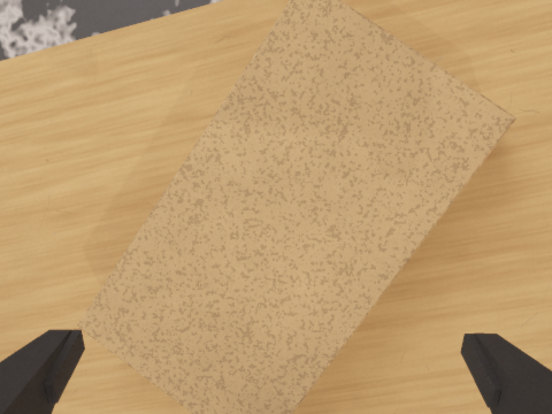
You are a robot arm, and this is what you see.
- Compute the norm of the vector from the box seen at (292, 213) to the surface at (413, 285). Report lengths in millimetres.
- 62 mm
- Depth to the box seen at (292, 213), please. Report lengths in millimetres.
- 174 mm
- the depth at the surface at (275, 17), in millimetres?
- 197 mm
